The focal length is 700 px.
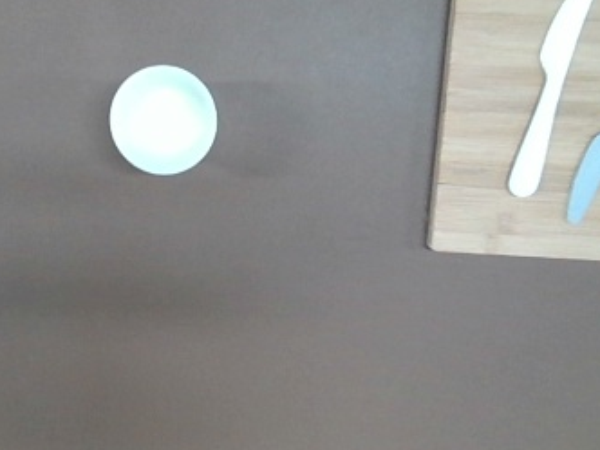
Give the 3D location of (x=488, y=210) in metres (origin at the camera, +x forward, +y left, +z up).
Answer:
(0.581, -0.150, 0.011)

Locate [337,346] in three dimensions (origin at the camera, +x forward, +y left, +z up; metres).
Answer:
(0.608, -0.030, -0.105)

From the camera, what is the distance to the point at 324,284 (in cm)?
59.8

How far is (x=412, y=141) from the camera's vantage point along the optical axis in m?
0.581

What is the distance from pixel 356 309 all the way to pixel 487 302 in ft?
0.357

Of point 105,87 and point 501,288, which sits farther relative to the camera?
point 501,288

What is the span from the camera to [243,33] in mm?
560

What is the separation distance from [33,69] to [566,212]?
17.58 inches

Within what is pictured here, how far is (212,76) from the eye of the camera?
56.5cm

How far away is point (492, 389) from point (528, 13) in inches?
12.20

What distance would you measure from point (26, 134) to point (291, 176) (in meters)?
0.224

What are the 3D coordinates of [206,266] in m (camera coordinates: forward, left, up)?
(0.591, 0.080, -0.036)

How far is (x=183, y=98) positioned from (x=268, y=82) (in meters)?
0.100

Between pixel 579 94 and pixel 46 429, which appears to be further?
pixel 46 429

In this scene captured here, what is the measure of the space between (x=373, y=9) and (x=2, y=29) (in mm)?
298

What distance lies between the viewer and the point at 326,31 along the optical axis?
0.563 meters

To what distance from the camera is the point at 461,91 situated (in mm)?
564

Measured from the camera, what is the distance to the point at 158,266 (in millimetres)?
589

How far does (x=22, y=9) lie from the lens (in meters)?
0.548

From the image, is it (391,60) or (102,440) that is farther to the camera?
(102,440)

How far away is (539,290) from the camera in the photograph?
1.990 feet
